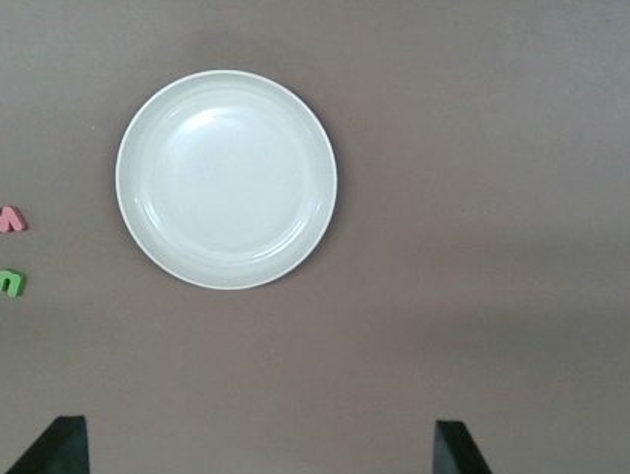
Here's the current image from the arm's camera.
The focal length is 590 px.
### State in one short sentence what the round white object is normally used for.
It is normally used for serving or holding food.

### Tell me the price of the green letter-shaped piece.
Can't tell its price from a photo.

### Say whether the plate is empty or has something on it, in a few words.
It's empty.

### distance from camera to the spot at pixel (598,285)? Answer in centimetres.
Close to 58.1 cm.

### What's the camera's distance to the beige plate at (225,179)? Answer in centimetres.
Roughly 54.7 cm from the viewpoint.

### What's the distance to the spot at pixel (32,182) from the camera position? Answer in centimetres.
Looks like 54.8 cm.

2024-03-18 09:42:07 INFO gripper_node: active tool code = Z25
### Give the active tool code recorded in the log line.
Z25

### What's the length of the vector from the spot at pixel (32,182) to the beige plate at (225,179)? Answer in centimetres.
I'd say 18.4 cm.

